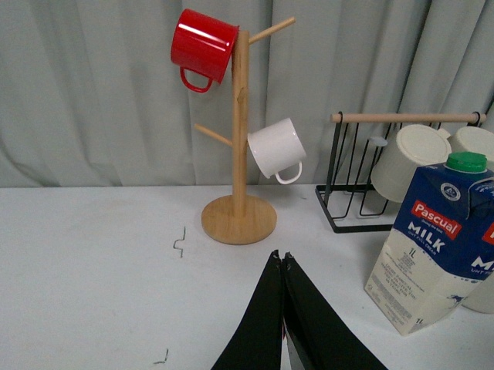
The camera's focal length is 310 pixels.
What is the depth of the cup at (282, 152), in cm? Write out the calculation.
Actual span ≈ 6.5 cm
Endpoints: (257, 163), (301, 144)
Span in pixels = √((301 − 257)² + (163 − 144)²) = 48 px
Depth = focal length × actual span / span in pixels = 310 × 6.5 / 48 = 42.0 cm
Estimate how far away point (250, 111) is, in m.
0.504
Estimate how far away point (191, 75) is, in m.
0.423
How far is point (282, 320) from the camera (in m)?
0.072
